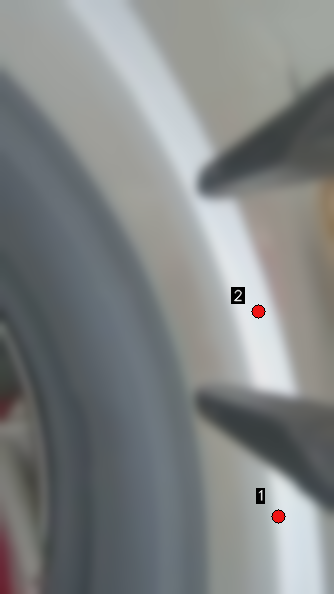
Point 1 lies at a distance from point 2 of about 0.096 meters.
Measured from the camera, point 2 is 0.232 meters away.
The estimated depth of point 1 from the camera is 0.219 meters.
